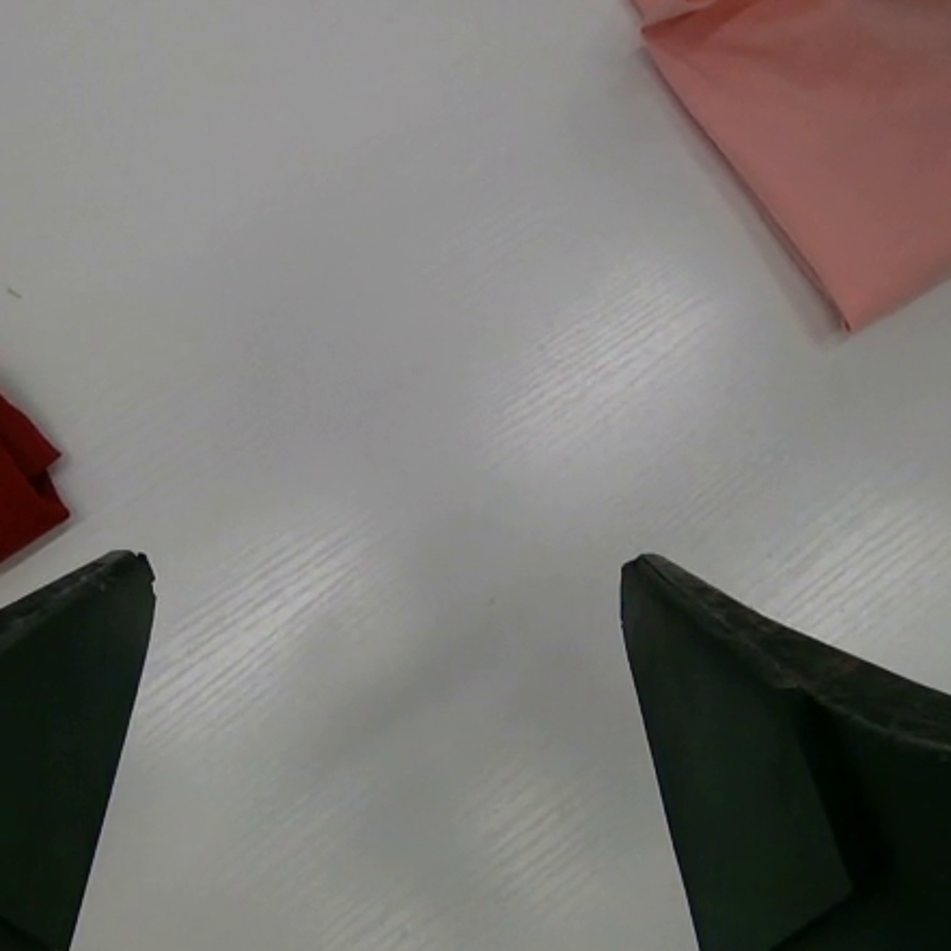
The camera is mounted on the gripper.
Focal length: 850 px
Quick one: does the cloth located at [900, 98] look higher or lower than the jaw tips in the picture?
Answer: higher
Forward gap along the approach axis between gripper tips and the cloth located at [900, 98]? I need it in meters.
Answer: 0.270 meters
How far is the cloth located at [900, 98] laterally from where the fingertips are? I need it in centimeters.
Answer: 21.3 centimeters to the right
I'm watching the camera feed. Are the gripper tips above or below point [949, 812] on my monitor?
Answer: above
